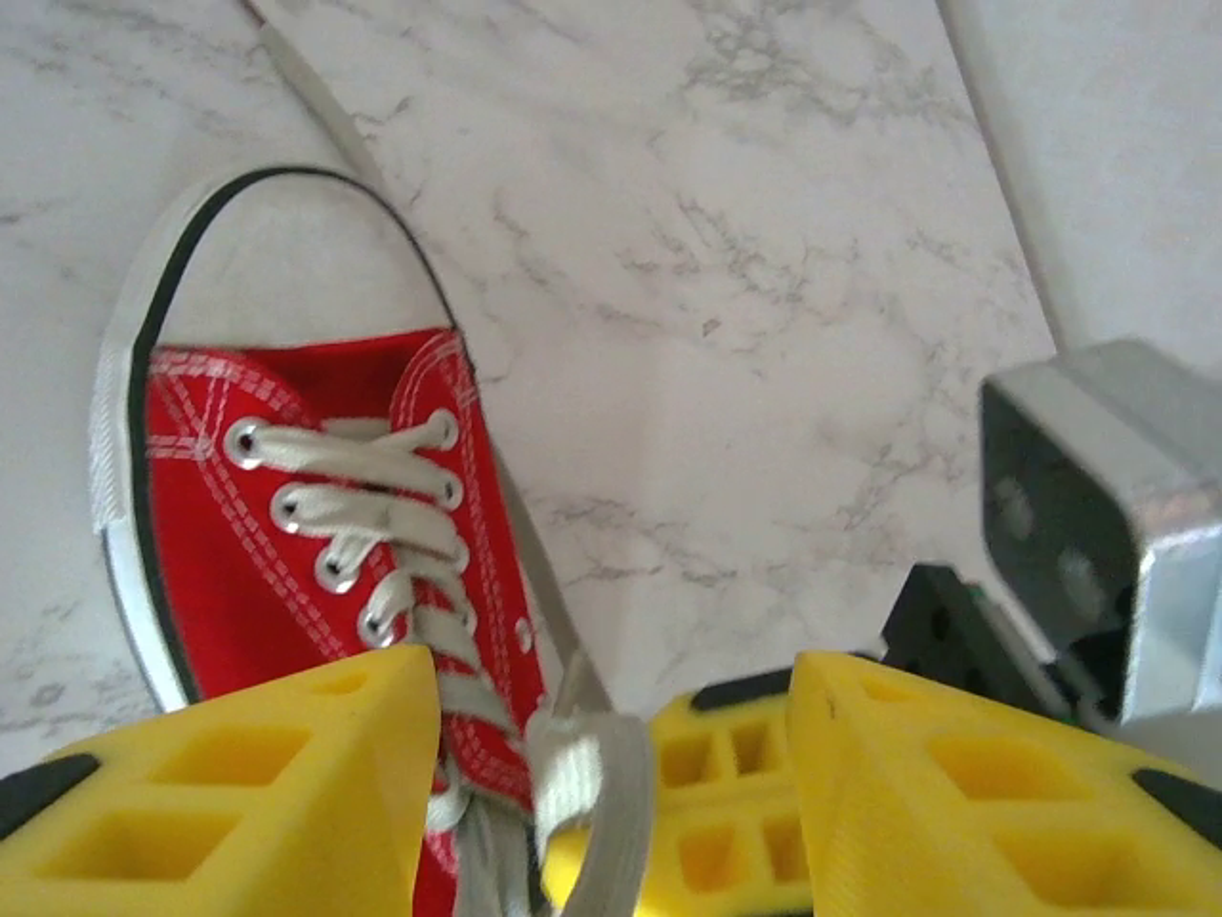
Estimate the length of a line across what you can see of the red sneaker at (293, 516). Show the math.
True size ≈ 8.7 cm
Edge pixels: (108, 559), (495, 470)
Size in the image = sqrt((495 - 108)^2 + (559 - 470)^2) = 397 px
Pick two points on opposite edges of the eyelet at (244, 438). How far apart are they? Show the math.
True size ≈ 1.0 cm
Edge pixels: (240, 466), (247, 419)
Size in the image = sqrt((247 - 240)^2 + (466 - 419)^2) = 48 px
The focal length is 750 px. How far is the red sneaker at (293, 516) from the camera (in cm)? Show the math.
Depth = focal length * true size / size in the image = 750 * 8.7 / 397 = 16.4 cm
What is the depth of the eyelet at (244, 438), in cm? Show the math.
Depth = focal length * true size / size in the image = 750 * 1.0 / 48 = 15.6 cm
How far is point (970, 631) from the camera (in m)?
0.147
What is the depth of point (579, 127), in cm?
30.3
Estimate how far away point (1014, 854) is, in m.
0.059
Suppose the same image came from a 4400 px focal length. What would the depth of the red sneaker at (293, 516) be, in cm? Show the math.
Depth = focal length * true size / size in the image = 4400 * 8.7 / 397 = 96.4 cm
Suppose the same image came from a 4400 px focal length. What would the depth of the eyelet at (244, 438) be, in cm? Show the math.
Depth = focal length * true size / size in the image = 4400 * 1.0 / 48 = 91.7 cm
